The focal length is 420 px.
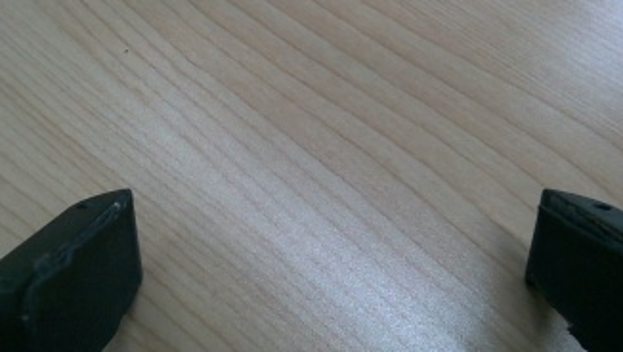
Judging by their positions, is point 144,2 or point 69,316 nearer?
point 69,316

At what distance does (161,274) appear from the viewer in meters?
0.097

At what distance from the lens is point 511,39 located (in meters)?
0.135

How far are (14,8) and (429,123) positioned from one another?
14.1cm

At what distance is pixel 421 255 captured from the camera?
0.101 meters

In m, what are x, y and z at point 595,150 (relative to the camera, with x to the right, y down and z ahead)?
(0.078, -0.007, 0.117)

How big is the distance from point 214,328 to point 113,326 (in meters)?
0.023

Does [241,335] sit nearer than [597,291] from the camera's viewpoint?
No

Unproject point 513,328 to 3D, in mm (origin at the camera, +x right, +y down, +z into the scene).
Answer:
(45, 34, 94)

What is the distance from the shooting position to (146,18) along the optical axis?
13.6 centimetres

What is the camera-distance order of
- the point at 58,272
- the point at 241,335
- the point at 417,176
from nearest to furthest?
the point at 58,272 → the point at 241,335 → the point at 417,176

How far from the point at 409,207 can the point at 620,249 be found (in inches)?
1.86

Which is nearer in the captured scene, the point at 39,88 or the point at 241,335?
the point at 241,335

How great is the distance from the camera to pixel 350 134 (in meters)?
0.116

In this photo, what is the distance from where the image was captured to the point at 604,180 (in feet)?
0.369

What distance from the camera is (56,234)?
67 millimetres

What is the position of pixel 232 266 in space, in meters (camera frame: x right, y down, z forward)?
(-0.019, 0.022, 0.098)

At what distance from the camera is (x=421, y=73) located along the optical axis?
12.7 cm

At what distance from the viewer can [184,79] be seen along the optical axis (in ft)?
0.406

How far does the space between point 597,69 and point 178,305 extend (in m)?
0.138

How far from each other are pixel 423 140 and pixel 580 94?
0.168 feet

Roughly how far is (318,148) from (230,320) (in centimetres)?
5.0

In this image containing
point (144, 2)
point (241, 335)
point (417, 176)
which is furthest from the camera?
point (144, 2)
